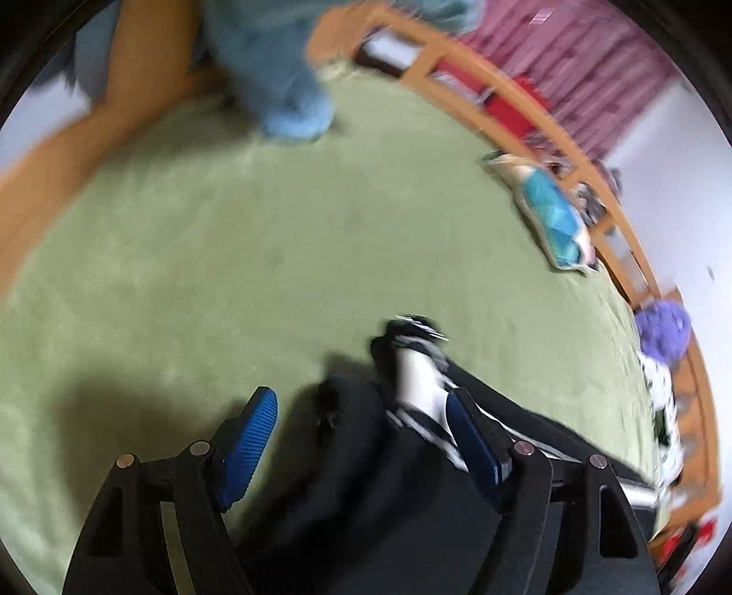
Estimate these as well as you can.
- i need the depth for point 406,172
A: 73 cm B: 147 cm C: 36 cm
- C
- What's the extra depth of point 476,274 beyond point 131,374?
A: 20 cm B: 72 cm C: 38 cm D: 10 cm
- A
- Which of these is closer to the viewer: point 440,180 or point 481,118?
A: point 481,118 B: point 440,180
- B
